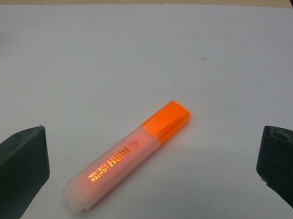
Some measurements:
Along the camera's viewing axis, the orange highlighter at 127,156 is 17 cm out.
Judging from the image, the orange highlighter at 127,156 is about 12 cm long.
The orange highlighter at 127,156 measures 2 cm across.
